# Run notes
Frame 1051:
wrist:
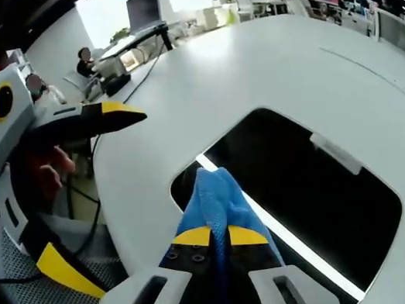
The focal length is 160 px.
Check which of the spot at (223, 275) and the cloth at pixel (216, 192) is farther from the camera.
That's the cloth at pixel (216, 192).

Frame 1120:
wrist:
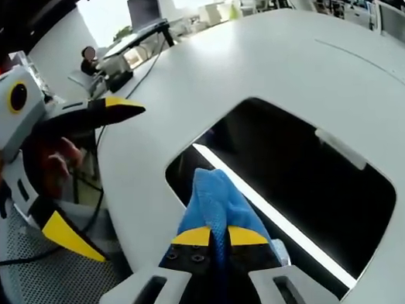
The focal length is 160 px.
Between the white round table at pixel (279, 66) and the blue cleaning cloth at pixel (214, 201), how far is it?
~26.5 cm

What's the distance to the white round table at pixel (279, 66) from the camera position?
24.5 cm from the camera.

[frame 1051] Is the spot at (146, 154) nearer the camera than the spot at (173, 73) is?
yes

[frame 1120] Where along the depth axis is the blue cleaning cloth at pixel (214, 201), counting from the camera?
The camera is 11.8 cm from the blue cleaning cloth at pixel (214, 201).

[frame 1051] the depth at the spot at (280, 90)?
It's 21.5 cm away.

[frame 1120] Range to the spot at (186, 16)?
349.0 cm, roughly.

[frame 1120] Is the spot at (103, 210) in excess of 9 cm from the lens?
yes

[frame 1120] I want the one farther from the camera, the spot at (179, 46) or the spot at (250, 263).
That's the spot at (179, 46).

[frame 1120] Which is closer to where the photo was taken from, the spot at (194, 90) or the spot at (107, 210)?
Should be the spot at (107, 210).

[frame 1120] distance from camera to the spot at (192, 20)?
Somewhere near 361.2 cm.

